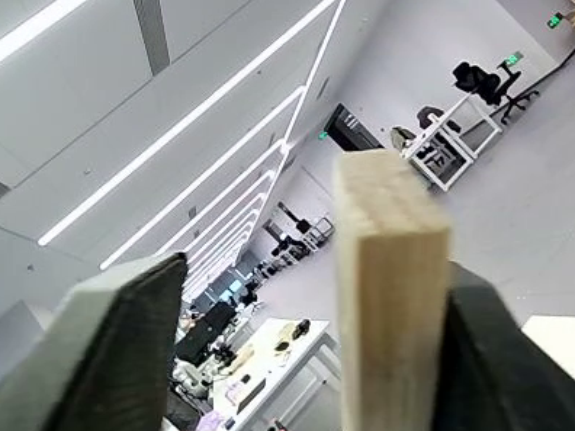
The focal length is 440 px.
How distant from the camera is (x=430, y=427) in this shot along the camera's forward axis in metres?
0.074

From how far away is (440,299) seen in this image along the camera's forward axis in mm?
63

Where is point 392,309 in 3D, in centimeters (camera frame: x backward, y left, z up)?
(-6.2, -1.5, -1.3)

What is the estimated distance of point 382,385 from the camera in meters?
0.068

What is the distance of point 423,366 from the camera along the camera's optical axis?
66mm

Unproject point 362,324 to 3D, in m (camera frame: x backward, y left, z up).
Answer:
(-0.063, -0.011, -0.016)

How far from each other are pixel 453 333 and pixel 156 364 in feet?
0.175

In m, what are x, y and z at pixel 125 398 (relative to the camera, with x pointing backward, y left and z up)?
(-0.069, 0.026, -0.030)

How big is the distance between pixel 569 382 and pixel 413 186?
35mm

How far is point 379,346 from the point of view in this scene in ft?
0.212

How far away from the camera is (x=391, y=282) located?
0.060 m

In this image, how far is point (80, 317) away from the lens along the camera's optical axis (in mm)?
67

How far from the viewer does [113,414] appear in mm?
66

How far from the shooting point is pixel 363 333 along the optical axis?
64mm
